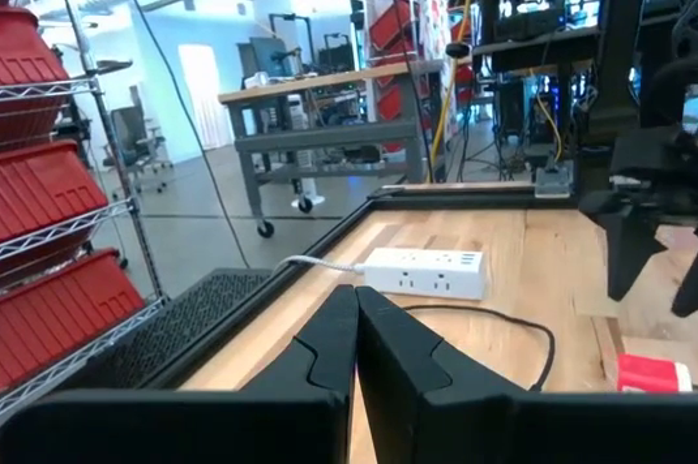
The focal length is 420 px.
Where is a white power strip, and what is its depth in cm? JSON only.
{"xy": [442, 274], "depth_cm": 45.9}
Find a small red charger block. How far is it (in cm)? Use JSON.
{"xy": [649, 374], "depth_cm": 27.8}
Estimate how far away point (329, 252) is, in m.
0.651
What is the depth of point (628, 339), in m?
0.358
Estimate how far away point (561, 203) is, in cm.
66.2
